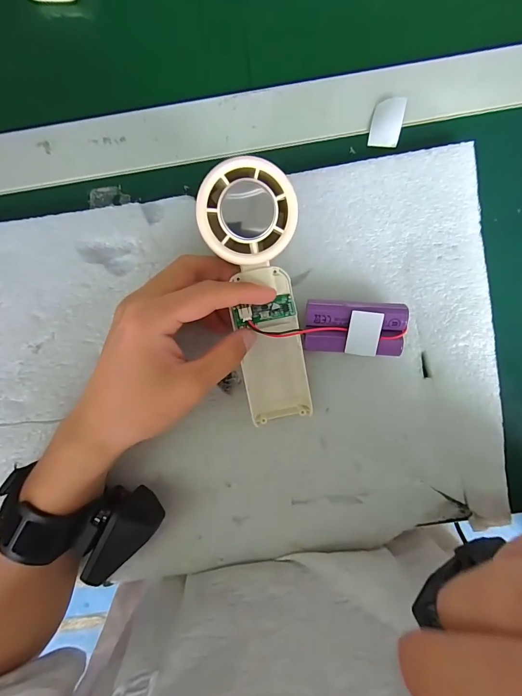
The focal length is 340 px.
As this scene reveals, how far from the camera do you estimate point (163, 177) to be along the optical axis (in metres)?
0.251

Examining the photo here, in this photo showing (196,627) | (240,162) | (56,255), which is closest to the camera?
(240,162)

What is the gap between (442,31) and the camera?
510 mm

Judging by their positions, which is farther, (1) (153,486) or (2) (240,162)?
(1) (153,486)

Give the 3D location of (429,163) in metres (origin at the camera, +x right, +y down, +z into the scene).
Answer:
(0.116, -0.126, 0.235)

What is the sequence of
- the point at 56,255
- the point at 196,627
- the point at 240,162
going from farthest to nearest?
the point at 56,255 > the point at 196,627 > the point at 240,162

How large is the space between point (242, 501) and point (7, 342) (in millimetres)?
207

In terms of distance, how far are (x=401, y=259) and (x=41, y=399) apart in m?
0.282

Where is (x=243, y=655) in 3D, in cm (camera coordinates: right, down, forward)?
(-1.0, 17.2, 19.2)

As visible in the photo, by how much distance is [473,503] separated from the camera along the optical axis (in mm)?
262

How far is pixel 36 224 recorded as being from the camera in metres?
0.242

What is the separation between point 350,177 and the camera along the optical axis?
23.7cm

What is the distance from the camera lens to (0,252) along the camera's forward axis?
0.788ft

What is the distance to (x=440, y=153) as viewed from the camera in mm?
233

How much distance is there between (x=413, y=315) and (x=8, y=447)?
1.027 ft

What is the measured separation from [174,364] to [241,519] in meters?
0.140

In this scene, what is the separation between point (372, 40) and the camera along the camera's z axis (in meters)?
0.546

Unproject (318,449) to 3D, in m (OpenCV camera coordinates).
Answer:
(0.043, 0.076, 0.256)

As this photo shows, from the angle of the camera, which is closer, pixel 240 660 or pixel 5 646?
pixel 240 660

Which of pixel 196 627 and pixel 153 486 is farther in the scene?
pixel 153 486

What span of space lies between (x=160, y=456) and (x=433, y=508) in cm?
21.1

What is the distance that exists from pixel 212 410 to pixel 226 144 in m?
0.194

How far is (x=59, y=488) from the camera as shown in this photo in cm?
20.0
